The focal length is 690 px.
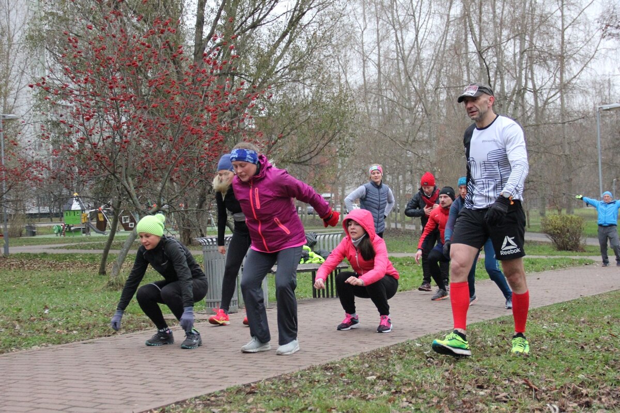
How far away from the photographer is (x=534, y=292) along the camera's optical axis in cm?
1120

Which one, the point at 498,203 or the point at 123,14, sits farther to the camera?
the point at 123,14

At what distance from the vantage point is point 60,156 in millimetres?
17734

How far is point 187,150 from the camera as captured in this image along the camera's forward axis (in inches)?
600

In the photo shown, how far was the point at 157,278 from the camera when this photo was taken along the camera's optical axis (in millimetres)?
16406

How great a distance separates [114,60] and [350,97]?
13.2 m

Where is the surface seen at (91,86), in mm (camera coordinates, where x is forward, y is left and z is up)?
(13992, 4413, 2423)

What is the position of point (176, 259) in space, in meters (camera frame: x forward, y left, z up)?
(6.67, 1.28, -0.51)

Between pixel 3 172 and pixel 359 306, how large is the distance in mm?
16969

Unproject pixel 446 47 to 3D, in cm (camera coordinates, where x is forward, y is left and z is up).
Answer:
(3306, -651, 760)

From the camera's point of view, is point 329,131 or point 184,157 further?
point 329,131

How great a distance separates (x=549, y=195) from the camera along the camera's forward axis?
33.4 meters

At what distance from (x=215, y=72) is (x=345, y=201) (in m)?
10.4

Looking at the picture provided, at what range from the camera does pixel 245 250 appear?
306 inches

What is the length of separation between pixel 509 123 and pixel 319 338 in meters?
2.96

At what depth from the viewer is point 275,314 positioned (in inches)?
359

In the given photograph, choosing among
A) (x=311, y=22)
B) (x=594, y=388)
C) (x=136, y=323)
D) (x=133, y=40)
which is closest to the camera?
(x=594, y=388)

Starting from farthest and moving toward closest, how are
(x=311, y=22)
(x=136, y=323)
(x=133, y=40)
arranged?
1. (x=311, y=22)
2. (x=133, y=40)
3. (x=136, y=323)

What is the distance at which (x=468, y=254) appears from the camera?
5.72m

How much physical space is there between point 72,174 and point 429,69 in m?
21.6

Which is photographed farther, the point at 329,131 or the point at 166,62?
the point at 329,131

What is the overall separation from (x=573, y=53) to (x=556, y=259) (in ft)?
42.6

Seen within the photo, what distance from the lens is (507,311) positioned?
29.8 feet
